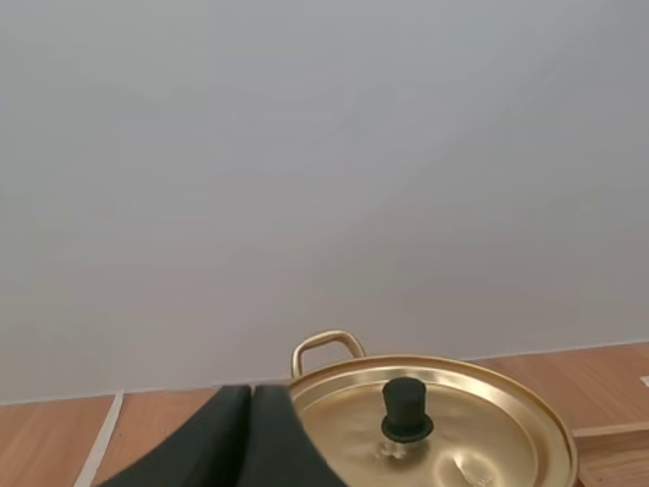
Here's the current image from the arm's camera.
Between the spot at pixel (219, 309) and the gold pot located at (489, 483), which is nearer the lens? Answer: the gold pot located at (489, 483)
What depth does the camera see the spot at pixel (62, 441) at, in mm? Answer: 430 mm
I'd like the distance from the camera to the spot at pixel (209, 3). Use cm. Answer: 41.0 cm
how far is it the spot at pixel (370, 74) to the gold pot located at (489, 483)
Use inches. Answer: 11.9 in
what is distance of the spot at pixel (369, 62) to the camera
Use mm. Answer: 432 mm
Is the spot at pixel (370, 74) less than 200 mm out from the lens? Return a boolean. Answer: false
